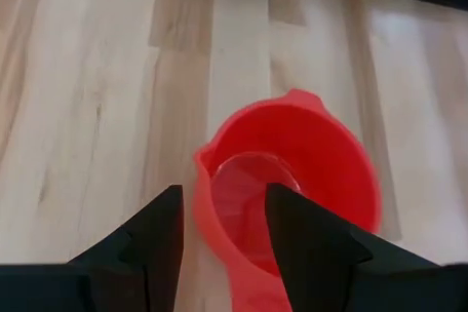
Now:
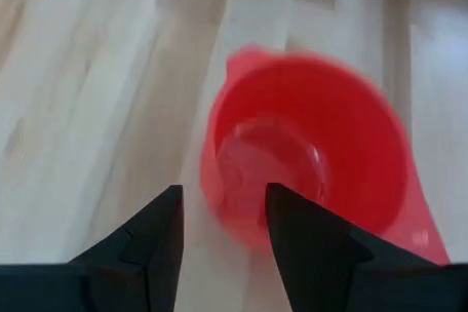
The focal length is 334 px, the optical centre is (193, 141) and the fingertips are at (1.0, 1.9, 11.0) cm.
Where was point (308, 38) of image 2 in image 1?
[287, 57]
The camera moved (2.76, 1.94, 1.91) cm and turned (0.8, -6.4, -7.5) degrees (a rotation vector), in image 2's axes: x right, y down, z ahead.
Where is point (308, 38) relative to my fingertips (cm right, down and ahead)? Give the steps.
Same point in image 1: (287, 57)
Lens distortion: small
With the camera's turn undone = (287, 57) rotated by (-0.8, 6.4, 7.5) degrees = (339, 75)
Disparity in y = 75 - 38 = 37 px
Pixels from centre = 75 - 141 = -66 px
Depth = (focal length * move down - pixels from centre * move ahead) / disparity = (334 * 1.94 - (-66) * 1.91) / 37 = (647.96 - (-126.06)) / 37 = 774.02 / 37 = 20.9 cm
Right of the camera = (x - centre x) * depth / focal length = (308 - 193) * 20.9 / 334 = 7.2 cm
Down from the camera = (y - centre y) * depth / focal length = (38 - 141) * 20.9 / 334 = -6.4 cm
From the fingertips = (right, down, depth) - fingertips = (7.2, -6.4, 20.9) - (1.0, 1.9, 11.0) = (6.2, -8.3, 9.9) cm
Is that point where the fingertips would close? no
